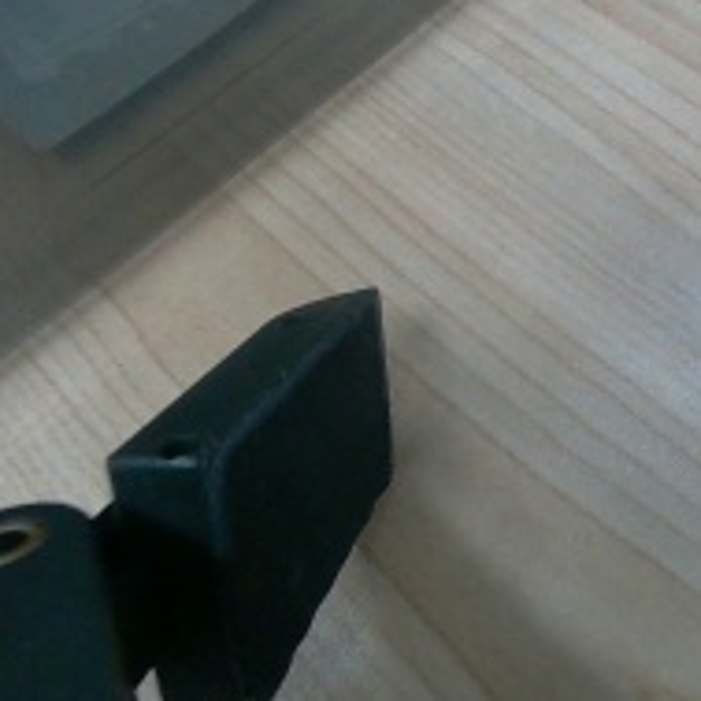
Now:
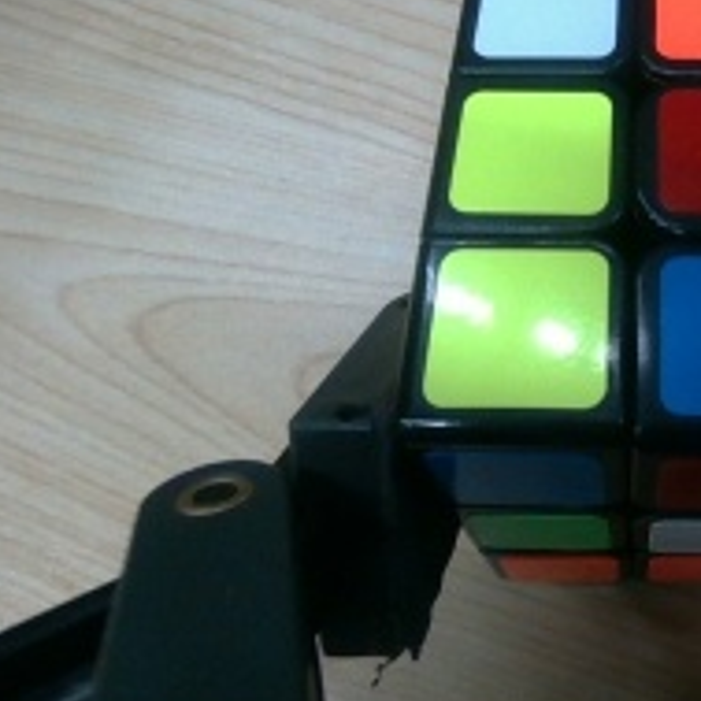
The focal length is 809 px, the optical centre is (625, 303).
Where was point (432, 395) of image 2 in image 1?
moved
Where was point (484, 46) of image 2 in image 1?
moved
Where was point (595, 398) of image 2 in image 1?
moved
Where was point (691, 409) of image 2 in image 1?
moved
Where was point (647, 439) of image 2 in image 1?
moved
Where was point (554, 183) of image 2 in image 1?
out of view
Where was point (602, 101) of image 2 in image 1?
out of view
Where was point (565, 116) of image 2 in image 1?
out of view
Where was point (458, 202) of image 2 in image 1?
moved
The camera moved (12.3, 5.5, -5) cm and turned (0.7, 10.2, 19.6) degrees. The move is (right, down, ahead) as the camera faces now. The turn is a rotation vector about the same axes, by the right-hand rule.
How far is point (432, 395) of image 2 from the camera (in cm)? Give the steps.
Match in image 1: it moved, so can't triangulate
Depth: about 5.8 cm
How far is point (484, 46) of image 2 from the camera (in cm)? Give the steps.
Match in image 1: it moved, so can't triangulate
Depth: about 7.2 cm
